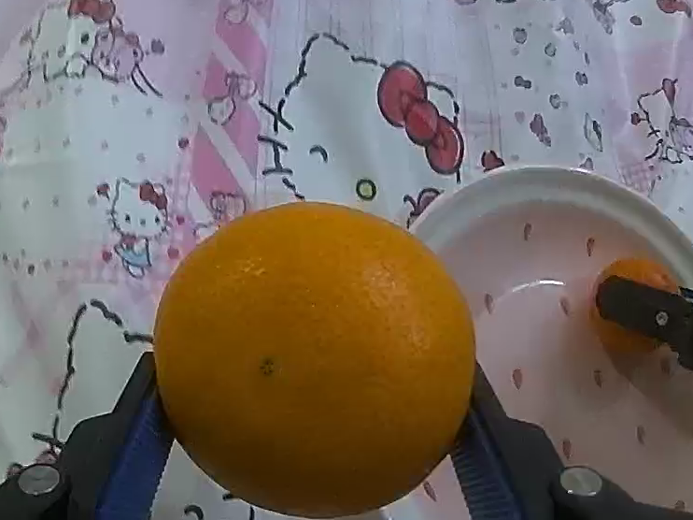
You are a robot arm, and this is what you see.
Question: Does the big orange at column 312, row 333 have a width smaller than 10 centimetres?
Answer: Yes.

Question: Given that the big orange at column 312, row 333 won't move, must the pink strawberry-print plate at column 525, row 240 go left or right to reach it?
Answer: Left.

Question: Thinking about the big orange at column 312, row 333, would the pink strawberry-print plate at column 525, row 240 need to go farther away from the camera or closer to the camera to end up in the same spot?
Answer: Closer.

